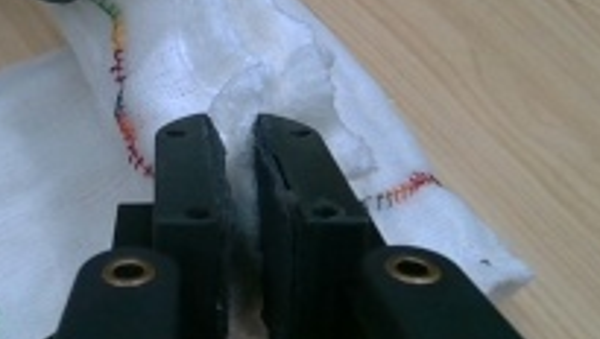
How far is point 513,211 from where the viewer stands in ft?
0.698

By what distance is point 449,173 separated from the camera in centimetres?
21.6

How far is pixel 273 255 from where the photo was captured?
0.086 m

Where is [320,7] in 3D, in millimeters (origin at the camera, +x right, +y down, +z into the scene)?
(7, -63, 248)

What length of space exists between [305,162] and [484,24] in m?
0.197

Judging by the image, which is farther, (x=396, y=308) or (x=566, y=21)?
(x=566, y=21)

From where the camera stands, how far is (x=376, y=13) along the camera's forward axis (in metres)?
0.254

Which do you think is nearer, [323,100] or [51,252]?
[323,100]

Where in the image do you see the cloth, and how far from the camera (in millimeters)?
(1,197), 171 millimeters

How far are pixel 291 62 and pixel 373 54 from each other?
0.131m

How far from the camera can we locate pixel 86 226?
17.2 cm

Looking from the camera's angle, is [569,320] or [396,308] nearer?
[396,308]

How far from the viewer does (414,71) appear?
0.239 metres

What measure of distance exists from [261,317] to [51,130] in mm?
123

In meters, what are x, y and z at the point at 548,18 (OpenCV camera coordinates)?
(0.098, -0.061, 0.274)

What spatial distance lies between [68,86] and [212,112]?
0.381 feet

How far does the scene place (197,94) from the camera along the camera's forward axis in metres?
0.106

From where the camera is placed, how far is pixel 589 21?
278 mm
